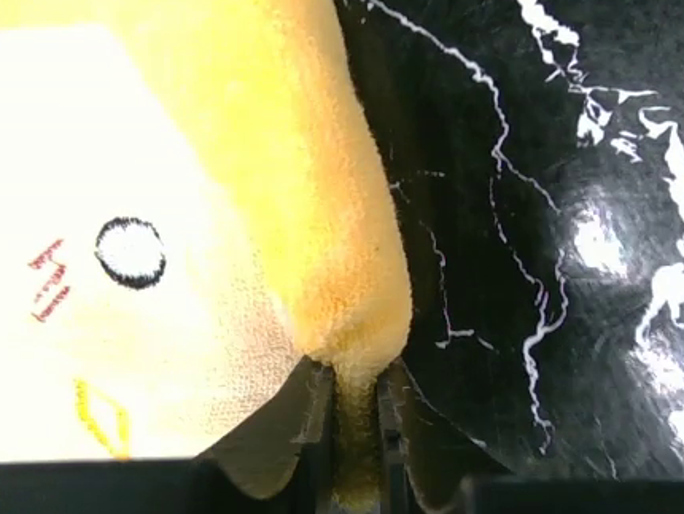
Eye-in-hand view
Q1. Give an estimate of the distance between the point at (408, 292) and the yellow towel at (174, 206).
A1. Straight-line distance, the point at (408, 292) to the yellow towel at (174, 206): 0.056 meters.

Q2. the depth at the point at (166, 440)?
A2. From where the picture was taken, the point at (166, 440) is about 0.155 meters away.

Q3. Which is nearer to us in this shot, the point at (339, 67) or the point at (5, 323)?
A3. Between the point at (339, 67) and the point at (5, 323), the one closer to the camera is the point at (339, 67).

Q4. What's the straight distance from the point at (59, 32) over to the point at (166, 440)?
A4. From the point at (59, 32) to the point at (166, 440) it is 0.101 meters.

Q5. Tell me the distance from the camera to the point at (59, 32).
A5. The z-distance from the camera to the point at (59, 32) is 0.149 meters.

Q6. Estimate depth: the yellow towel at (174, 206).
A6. The distance between the lens and the yellow towel at (174, 206) is 0.142 meters.

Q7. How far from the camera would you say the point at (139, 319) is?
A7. Measured from the camera, the point at (139, 319) is 0.150 meters away.

